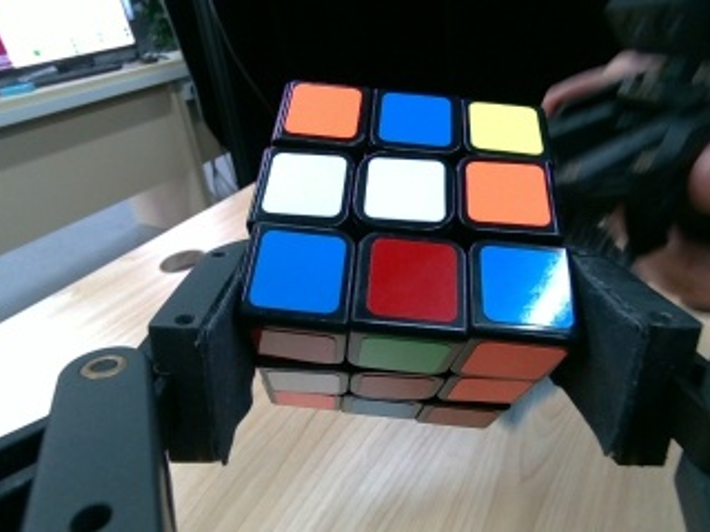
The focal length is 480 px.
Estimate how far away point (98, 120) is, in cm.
155.7
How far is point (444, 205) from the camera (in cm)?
9.4
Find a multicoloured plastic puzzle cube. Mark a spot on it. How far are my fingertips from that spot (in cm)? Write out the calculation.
Where the fingertips would meet: at (391, 293), depth ≈ 11.2 cm
Multicoloured plastic puzzle cube: at (409, 304), depth ≈ 8.4 cm
Forward = object depth - fingertip depth = 8.4 - 11.2 = -2.8 cm
Right of the fingertips ≈ 0.0 cm
Down from the fingertips ≈ 0.0 cm
Straight-line distance = sqrt(forward^2 + right^2 + down^2) = sqrt((-2.8)^2 + 0.0^2 + 0.0^2) = 2.8 cm
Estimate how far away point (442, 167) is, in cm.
9.8
